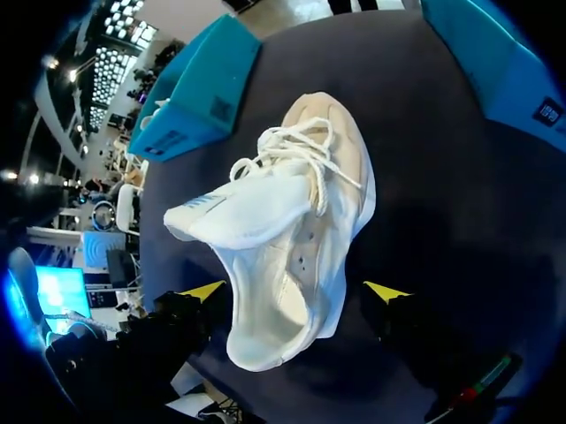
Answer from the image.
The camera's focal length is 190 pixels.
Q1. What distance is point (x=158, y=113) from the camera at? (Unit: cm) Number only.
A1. 20.5

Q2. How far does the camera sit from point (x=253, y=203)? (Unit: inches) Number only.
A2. 3.5

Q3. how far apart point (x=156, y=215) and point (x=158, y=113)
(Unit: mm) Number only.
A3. 387

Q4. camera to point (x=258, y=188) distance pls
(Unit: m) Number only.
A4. 0.096

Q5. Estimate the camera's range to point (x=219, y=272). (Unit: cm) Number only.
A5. 29.8

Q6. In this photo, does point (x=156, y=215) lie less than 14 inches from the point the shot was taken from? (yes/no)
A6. No.

